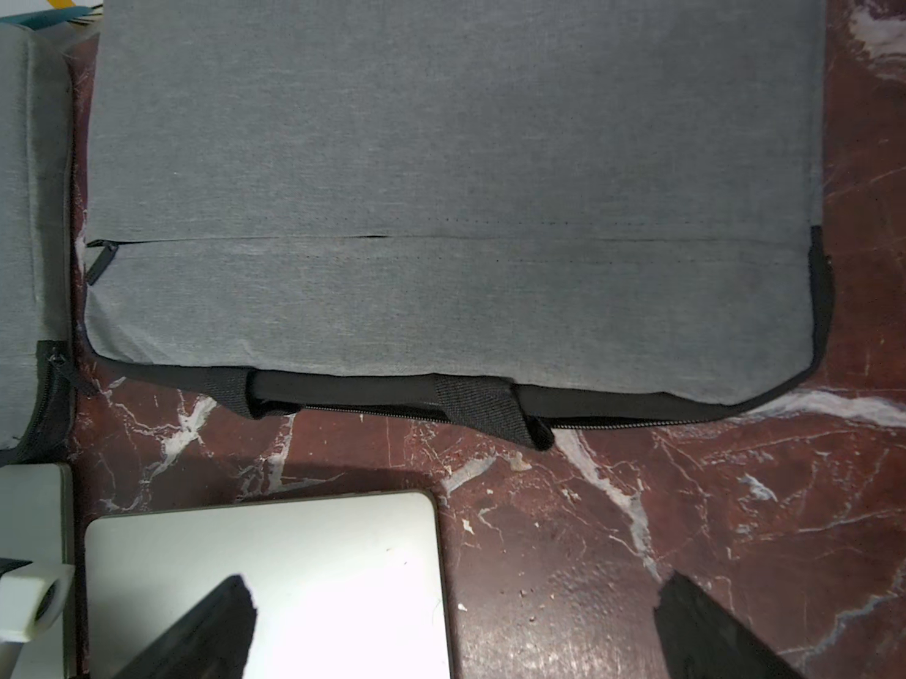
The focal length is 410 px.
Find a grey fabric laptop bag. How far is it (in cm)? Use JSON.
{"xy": [481, 215], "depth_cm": 19.2}
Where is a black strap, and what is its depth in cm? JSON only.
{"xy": [476, 401], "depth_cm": 18.2}
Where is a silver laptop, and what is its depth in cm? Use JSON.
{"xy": [337, 564], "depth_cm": 23.2}
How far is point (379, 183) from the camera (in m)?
0.205
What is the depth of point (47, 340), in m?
0.295
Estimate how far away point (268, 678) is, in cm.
24.0
